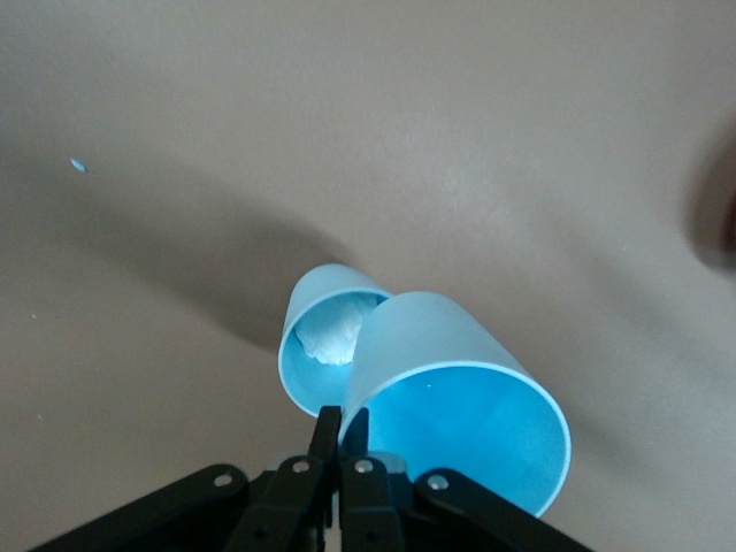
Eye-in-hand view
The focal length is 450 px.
the spot at pixel column 383, row 281 or the spot at pixel column 659, row 271 farther away	The spot at pixel column 659, row 271.
the spot at pixel column 623, row 300 z-depth	35.1 cm.
distance camera to the spot at pixel column 626, row 252	33.8 cm.
the spot at pixel column 189, row 330 depth from viewpoint	28.5 cm.
the spot at pixel column 236, row 47 depth (from camera)	24.4 cm.
range to the spot at pixel column 623, row 427	39.3 cm.
